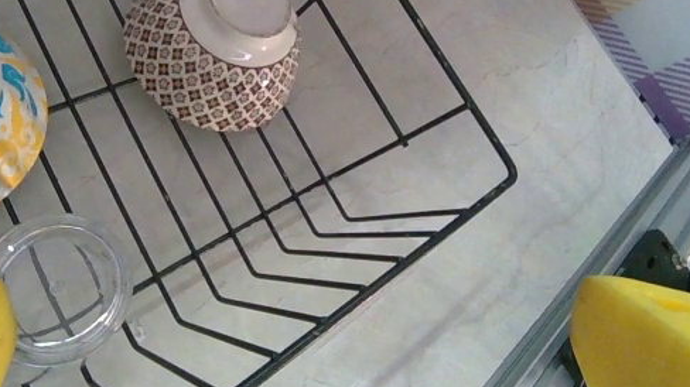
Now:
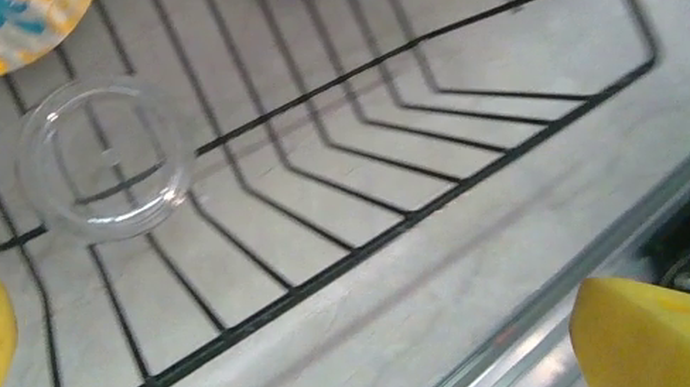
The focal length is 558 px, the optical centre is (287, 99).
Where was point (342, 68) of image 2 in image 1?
[264, 205]
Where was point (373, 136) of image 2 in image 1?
[293, 263]
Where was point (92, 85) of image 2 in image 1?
[40, 225]
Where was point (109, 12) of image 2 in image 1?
[53, 166]
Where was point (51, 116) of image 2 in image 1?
[8, 250]
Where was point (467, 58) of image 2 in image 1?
[374, 191]
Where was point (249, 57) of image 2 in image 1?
[179, 201]
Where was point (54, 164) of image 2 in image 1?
hidden
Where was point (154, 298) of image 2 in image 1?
out of view
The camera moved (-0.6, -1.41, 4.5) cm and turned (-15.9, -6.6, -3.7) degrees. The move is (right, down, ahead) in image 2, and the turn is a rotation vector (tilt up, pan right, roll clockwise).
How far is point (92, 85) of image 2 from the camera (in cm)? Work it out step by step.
Same point in image 1: (40, 225)
Lens distortion: small
Without the rotation = (40, 225) rotated by (15.9, 6.6, 3.7) degrees = (115, 53)
Disparity in y = 53 - 85 = -32 px
Pixels from centre = 53 - 99 = -46 px
Depth = (focal length * move down - pixels from centre * move ahead) / disparity = (558 * (-1.41) - (-46) * 4.5) / (-32) = (-786.78 - (-207)) / (-32) = -579.78 / (-32) = 18.1 cm
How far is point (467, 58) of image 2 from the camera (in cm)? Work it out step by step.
Same point in image 1: (374, 191)
Lens distortion: small
Without the rotation = (374, 191) rotated by (15.9, 6.6, 3.7) degrees = (439, 43)
Disparity in x = 439 - 467 = -28 px
Pixels from centre = 439 - 287 = 152 px
Depth = (focal length * move right - pixels from centre * move ahead) / disparity = (558 * (-0.6) - 152 * 4.5) / (-28) = (-334.8 - 684) / (-28) = -1018.8 / (-28) = 36.4 cm
